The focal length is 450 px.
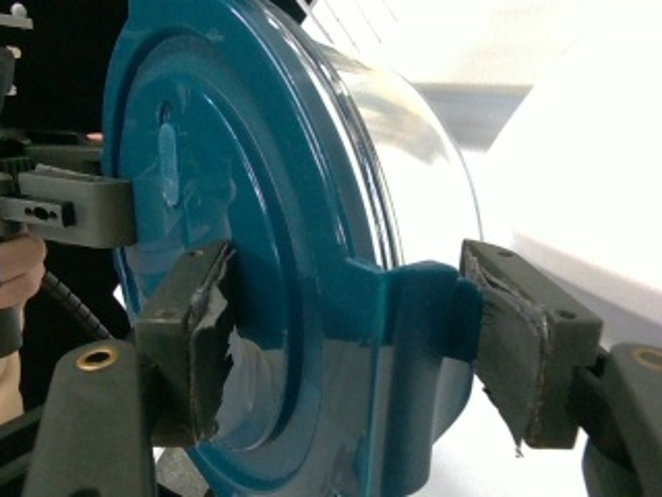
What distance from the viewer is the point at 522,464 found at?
0.21m

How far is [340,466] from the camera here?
3.36 inches

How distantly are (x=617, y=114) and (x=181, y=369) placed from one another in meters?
0.20

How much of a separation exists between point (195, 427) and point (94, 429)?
2.1 centimetres

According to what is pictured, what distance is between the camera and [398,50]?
37.8 centimetres

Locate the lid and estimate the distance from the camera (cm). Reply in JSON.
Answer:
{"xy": [284, 208], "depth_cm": 8.4}

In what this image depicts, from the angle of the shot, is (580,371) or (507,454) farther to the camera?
(507,454)

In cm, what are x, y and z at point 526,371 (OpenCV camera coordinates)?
(3.1, 1.9, 7.2)

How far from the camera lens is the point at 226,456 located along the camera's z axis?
0.14m

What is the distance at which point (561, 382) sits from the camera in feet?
0.23

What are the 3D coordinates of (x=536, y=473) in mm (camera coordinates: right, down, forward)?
(90, 99, 201)

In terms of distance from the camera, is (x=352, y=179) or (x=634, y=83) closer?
(x=352, y=179)

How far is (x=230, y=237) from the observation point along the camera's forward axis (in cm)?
9.8

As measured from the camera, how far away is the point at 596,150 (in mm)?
186

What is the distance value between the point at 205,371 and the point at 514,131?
18.9cm

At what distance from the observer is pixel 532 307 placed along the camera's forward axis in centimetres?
7.2

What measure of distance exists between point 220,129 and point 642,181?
158mm
